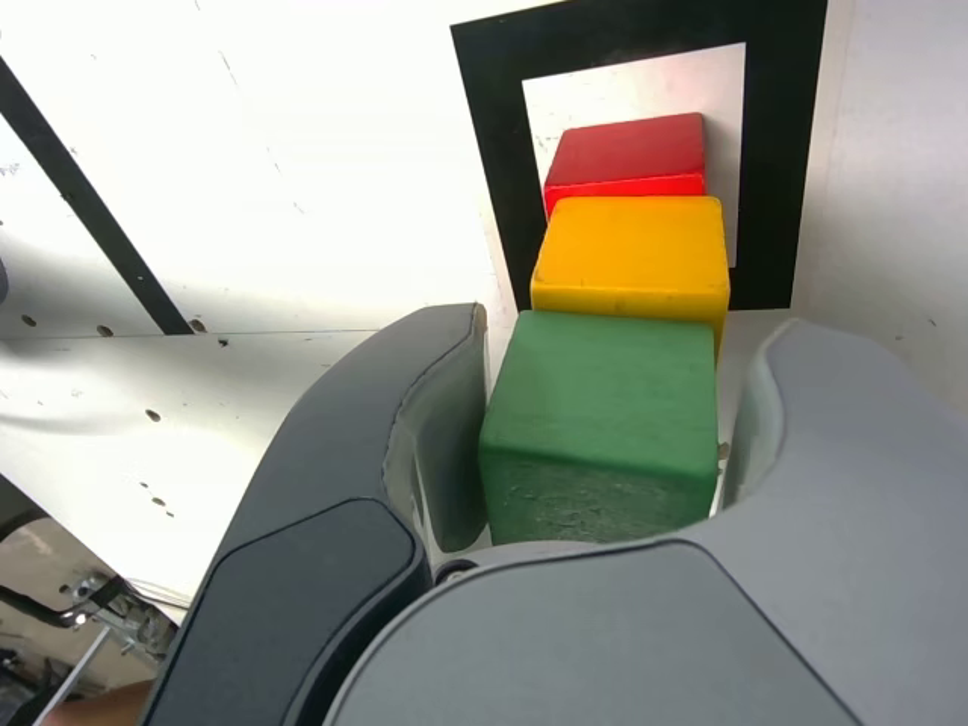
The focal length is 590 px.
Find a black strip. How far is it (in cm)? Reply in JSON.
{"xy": [139, 273], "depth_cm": 27.3}
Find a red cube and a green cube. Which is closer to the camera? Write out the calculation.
Red cube: at (651, 158), depth ≈ 15.2 cm
Green cube: at (599, 427), depth ≈ 10.4 cm
Depths: 10.4 < 15.2
Closer to the camera: green cube
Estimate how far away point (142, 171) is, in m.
0.233
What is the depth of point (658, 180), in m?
0.143
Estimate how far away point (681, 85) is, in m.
0.164
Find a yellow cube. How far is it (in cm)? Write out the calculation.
Position in the image: (620, 256)
Endpoints: (546, 235), (728, 277)
Apparent span = √((728 - 546)² + (277 - 235)²) = 187 px
Physical span ≈ 4.2 cm
Depth = focal length × physical span / apparent span = 590 × 4.2 / 187 = 13.3 cm
